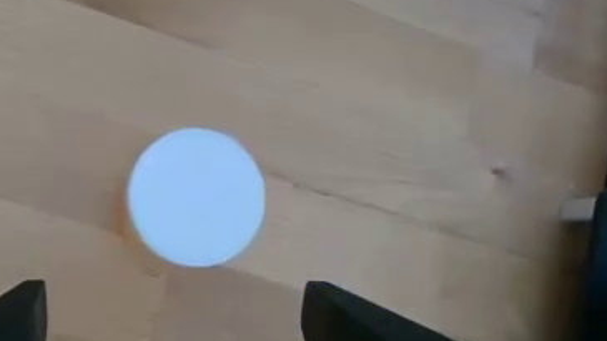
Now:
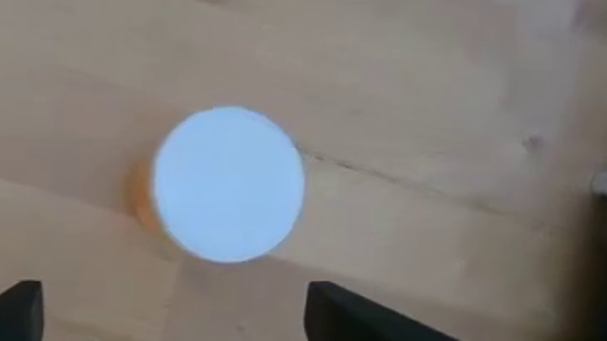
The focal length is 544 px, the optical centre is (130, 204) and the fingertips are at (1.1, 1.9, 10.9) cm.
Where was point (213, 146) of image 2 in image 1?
[181, 163]
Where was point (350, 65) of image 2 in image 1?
[320, 100]
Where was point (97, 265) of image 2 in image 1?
[87, 279]
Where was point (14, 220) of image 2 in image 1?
[10, 237]
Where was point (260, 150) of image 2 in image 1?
[223, 167]
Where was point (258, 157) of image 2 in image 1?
[222, 173]
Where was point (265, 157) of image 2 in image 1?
[228, 173]
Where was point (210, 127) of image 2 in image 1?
[180, 145]
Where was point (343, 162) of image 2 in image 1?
[319, 189]
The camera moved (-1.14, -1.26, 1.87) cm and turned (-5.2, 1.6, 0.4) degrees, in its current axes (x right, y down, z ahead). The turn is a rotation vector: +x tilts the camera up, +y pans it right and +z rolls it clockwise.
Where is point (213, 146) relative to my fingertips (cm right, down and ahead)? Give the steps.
Same point in image 1: (181, 163)
Lens distortion: small
Corrected for the turn = (181, 163) rotated by (5.2, -1.6, -0.4) degrees = (166, 113)
Shift in x = 166 - 213 = -47 px
Pixels from centre = 166 - 130 = 36 px
Depth = (focal length * move right - pixels from centre * move ahead) / shift = (544 * (-1.14) - 36 * 1.87) / (-47) = (-620.16 - 67.32) / (-47) = -687.48 / (-47) = 14.6 cm
Right of the camera = (x - centre x) * depth / focal length = (213 - 130) * 14.6 / 544 = 2.2 cm
Down from the camera = (y - centre y) * depth / focal length = (146 - 204) * 14.6 / 544 = -1.6 cm
Offset = (right, down, depth) - fingertips = (2.2, -1.6, 14.6) - (1.1, 1.9, 10.9) = (1.1, -3.5, 3.7) cm
Between the fingers? no
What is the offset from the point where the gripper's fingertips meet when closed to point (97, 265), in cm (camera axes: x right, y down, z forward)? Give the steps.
Same point in image 1: (87, 279)
Lens distortion: small
Corrected for the turn = (87, 279) rotated by (5.2, -1.6, -0.4) degrees = (72, 230)
Shift in y = 230 - 265 = -35 px
Pixels from centre = 230 - 204 = 26 px
Depth = (focal length * move down - pixels from centre * move ahead) / shift = (544 * (-1.26) - 26 * 1.87) / (-35) = (-685.44 - 48.62) / (-35) = -734.06 / (-35) = 21.0 cm
Right of the camera = (x - centre x) * depth / focal length = (97 - 130) * 21.0 / 544 = -1.3 cm
Down from the camera = (y - centre y) * depth / focal length = (265 - 204) * 21.0 / 544 = 2.4 cm
Offset = (right, down, depth) - fingertips = (-1.3, 2.4, 21.0) - (1.1, 1.9, 10.9) = (-2.4, 0.5, 10.1) cm
Between the fingers? no
